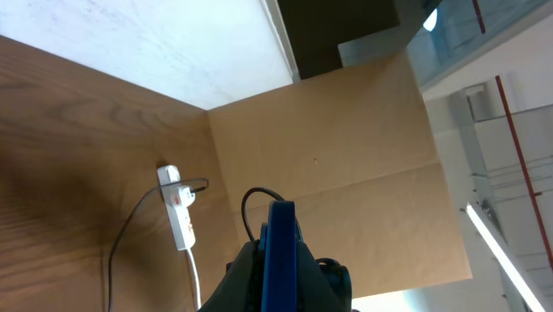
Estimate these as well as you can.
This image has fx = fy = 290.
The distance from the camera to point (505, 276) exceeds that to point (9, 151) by 9 ft.
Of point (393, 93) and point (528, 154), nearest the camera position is point (393, 93).
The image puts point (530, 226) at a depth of 9 ft.
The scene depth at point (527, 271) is 9 ft.
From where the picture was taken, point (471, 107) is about 10 ft away.
